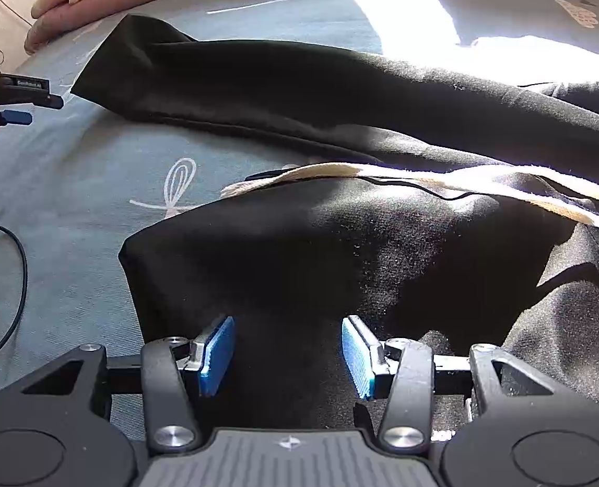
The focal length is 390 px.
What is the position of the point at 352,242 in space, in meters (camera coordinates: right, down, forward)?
(0.026, 0.000, 0.195)

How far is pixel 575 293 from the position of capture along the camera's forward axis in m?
0.178

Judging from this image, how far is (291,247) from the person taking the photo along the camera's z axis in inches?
7.58

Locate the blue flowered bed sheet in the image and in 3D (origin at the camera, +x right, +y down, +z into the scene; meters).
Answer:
[67,199], at (-0.234, -0.043, 0.344)

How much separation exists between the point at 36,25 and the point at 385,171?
1.377 metres

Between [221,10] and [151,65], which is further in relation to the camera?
[221,10]

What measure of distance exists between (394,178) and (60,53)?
978 millimetres

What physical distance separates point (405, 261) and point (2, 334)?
0.319 m

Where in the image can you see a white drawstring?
[459, 182]

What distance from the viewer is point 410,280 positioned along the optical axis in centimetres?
18.8

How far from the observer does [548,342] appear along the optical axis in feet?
0.548

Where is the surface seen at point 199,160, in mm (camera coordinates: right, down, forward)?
(-88, -74, 334)

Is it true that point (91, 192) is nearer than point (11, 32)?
Yes

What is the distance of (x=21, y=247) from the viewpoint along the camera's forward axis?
1.029 feet

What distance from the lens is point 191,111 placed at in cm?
37.8

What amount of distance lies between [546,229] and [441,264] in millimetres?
79

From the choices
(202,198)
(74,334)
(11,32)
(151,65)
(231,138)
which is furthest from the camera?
(11,32)

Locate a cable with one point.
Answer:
[24, 282]

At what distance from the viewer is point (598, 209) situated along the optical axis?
0.703 feet

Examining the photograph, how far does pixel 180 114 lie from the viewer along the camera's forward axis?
37.7cm
